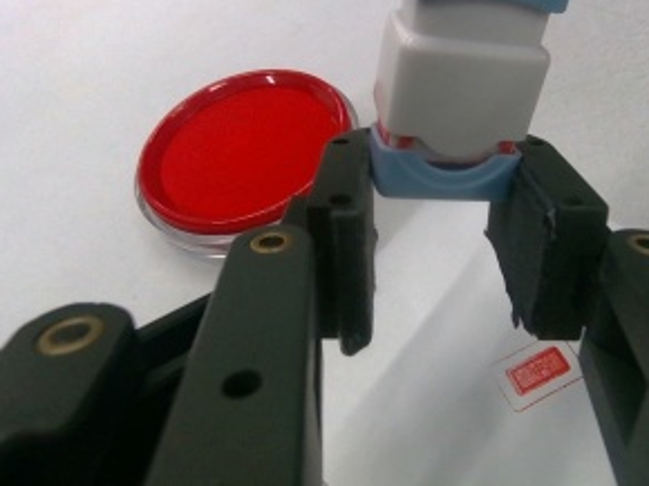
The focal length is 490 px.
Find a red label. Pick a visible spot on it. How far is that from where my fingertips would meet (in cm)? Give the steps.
Where the fingertips would meet: pixel (422, 196), depth ≈ 10.8 cm
Red label: pixel (544, 368), depth ≈ 12.6 cm
Ahead = object depth - fingertip depth = 12.6 - 10.8 = 1.8 cm
Right of the fingertips ≈ 3.3 cm
Down from the fingertips ≈ 4.4 cm
Straight-line distance = √(ahead² + right² + down²) = √(1.8² + 3.3² + 4.4²) = 5.8 cm
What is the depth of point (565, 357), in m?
0.13
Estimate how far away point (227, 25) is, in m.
0.25
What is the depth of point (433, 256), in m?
0.15
